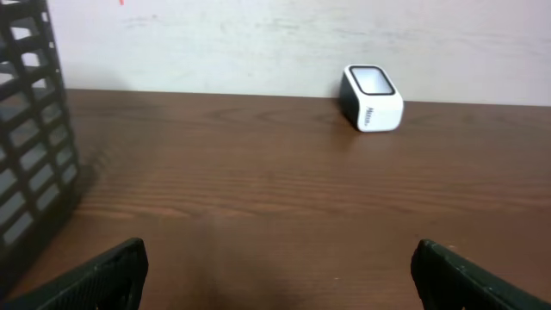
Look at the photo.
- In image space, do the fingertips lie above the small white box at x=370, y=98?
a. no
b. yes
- a.
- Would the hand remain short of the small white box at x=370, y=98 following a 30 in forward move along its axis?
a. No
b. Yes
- a.
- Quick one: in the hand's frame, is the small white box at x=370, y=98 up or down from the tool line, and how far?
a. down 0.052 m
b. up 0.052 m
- a.
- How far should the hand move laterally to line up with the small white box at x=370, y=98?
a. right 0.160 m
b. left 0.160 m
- a.
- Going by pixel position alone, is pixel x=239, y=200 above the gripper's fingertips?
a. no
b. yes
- b.
